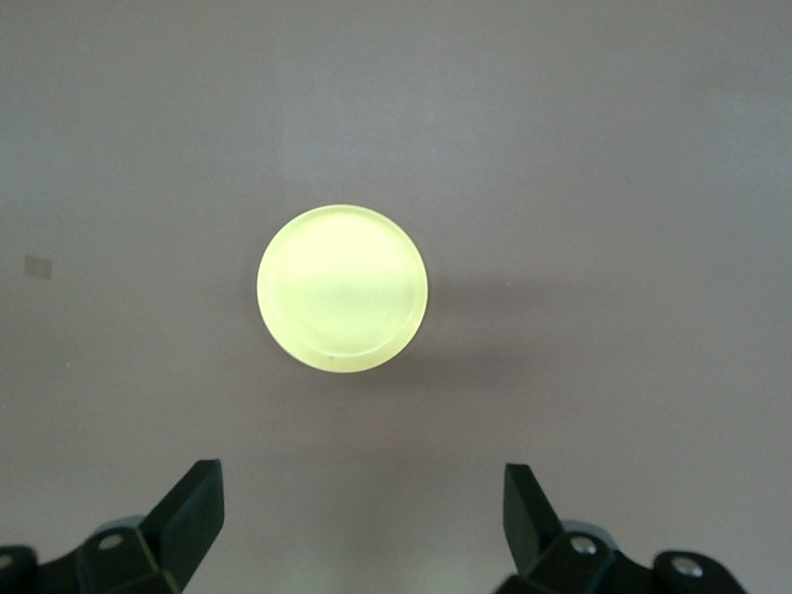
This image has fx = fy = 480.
[INFO] object width the yellow plate at pixel (342, 272) (millimetres): 186
[INFO] camera depth of the yellow plate at pixel (342, 272) (millimetres): 533
